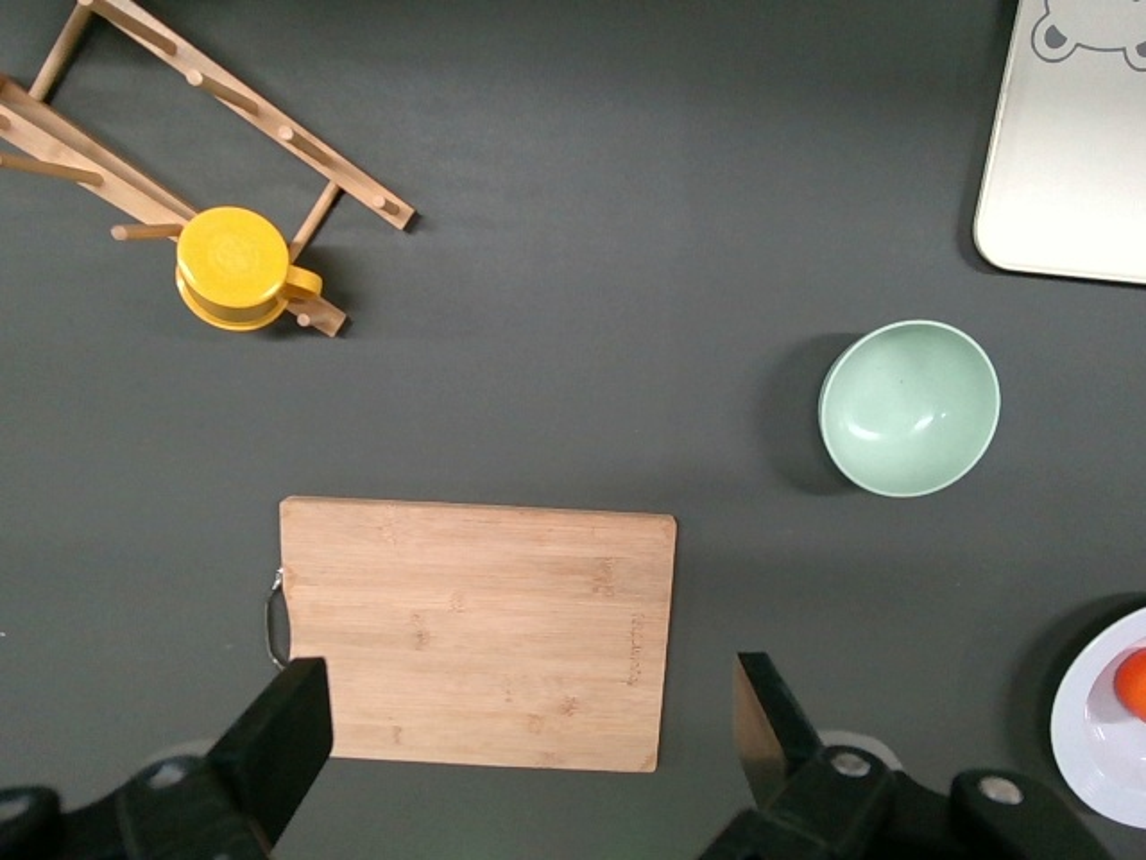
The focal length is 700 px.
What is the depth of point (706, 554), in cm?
59.7
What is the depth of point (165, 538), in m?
0.595
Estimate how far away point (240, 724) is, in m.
0.121
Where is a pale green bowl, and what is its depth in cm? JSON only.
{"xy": [908, 398], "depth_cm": 55.9}
